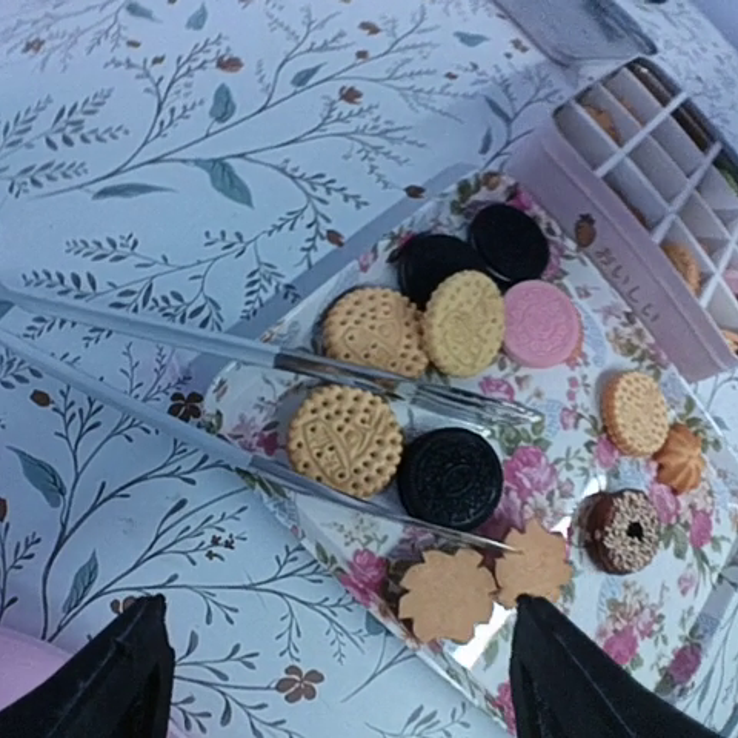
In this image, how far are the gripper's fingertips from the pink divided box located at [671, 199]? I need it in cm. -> 31.7
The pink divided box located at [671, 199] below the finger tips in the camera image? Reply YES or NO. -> NO
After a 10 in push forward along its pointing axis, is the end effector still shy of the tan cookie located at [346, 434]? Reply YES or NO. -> NO
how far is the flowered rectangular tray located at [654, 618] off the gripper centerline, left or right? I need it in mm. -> right: 174
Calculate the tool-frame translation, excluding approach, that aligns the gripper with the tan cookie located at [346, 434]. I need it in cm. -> right: 0.2, down: 3.0
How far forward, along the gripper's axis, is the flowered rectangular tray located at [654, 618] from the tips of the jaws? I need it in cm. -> 8.6
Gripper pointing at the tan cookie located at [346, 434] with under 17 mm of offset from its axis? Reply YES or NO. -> NO
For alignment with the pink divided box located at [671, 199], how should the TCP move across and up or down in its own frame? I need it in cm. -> right: 20.8, up: 6.2
